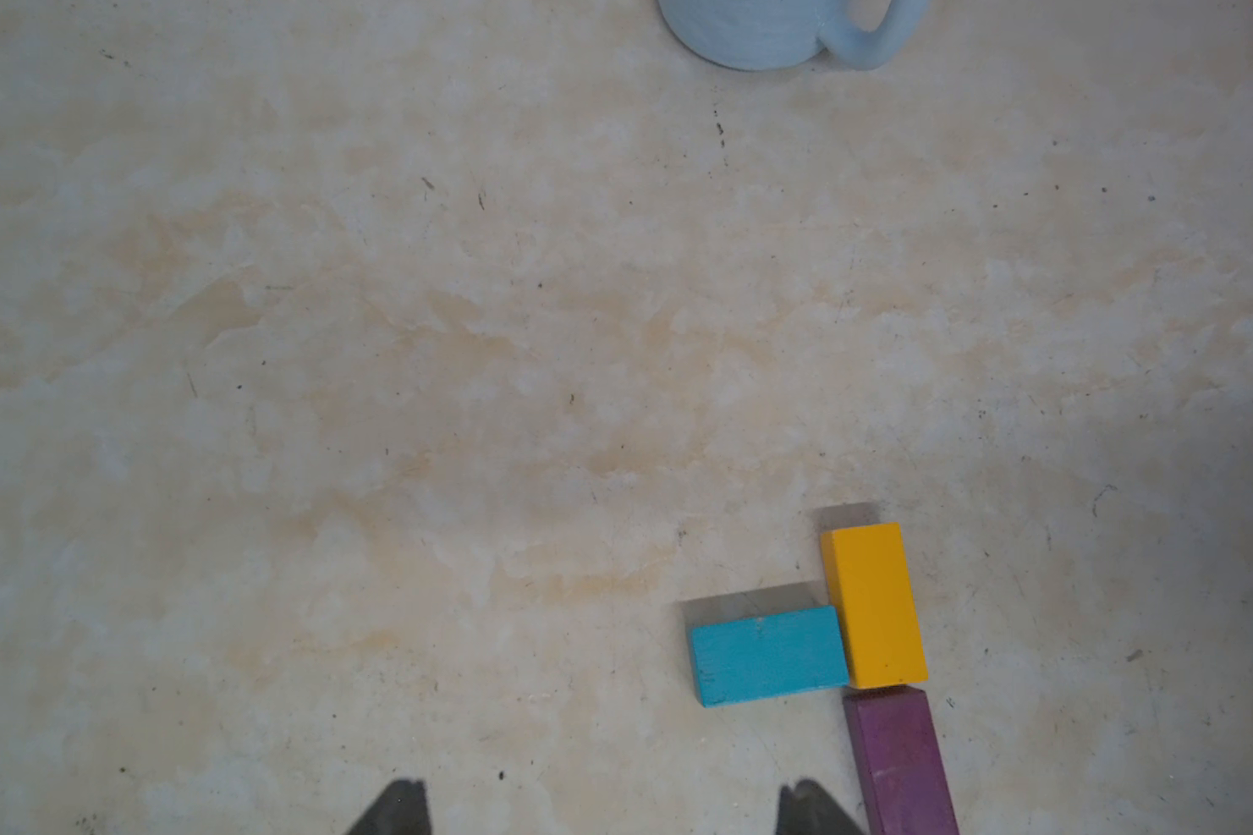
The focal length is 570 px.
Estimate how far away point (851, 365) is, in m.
0.263
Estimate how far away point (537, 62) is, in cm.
29.5
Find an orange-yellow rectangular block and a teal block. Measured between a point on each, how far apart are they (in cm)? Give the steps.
Orange-yellow rectangular block: at (864, 553), depth ~ 23.3 cm
Teal block: at (756, 659), depth ~ 22.5 cm
Offset across the image ~ 6.0 cm
Depth offset = 23.3 - 22.5 = 0.8 cm
Straight-line distance = sqrt(offset across the image**2 + depth offset**2) = sqrt(6.0**2 + 0.8**2) = 6.1 cm
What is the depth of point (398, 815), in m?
0.082
